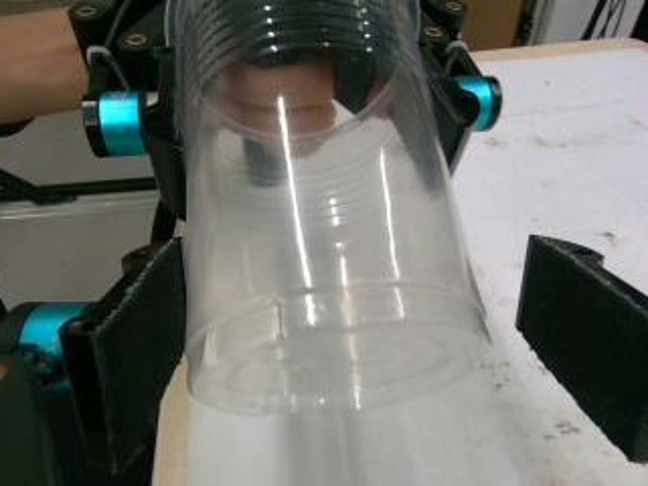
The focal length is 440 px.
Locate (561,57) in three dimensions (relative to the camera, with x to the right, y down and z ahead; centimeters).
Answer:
(27.5, -21.4, 51.6)

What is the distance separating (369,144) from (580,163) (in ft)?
1.051

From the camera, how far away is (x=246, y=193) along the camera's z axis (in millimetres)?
87

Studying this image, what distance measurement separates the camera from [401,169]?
89 millimetres

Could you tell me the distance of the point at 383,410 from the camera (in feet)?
0.650

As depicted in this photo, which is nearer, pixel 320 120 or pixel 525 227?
pixel 320 120

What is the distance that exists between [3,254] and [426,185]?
130.1 cm

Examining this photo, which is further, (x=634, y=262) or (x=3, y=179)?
(x=3, y=179)

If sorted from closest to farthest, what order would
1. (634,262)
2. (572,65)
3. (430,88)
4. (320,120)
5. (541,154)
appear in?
(320,120)
(430,88)
(634,262)
(541,154)
(572,65)

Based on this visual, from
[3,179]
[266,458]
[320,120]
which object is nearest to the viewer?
[320,120]

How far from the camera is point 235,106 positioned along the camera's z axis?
9.2 cm

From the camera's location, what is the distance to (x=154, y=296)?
81 millimetres

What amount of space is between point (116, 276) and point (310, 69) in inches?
41.01

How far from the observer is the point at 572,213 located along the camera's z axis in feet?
0.980

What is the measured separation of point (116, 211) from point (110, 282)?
0.282 m

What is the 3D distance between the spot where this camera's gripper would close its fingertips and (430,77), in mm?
58

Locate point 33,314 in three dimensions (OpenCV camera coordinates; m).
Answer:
(-0.050, 0.012, 0.073)

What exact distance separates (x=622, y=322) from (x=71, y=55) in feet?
0.975

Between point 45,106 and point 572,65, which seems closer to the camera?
point 45,106

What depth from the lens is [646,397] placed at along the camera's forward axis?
0.070 metres

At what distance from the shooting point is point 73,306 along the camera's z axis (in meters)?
0.075

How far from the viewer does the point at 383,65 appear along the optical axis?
0.097 metres

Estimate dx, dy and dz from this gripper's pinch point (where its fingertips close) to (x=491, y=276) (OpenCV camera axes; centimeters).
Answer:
(9.2, 1.1, 14.5)

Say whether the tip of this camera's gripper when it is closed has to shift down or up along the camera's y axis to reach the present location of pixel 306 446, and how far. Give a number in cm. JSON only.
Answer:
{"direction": "down", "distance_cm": 7.8}

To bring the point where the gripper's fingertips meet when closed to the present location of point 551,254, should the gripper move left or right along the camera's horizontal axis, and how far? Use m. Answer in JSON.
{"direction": "right", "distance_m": 0.042}

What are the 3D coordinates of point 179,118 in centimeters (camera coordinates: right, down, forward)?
(-3.4, -3.0, 10.3)

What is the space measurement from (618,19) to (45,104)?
1.294 meters
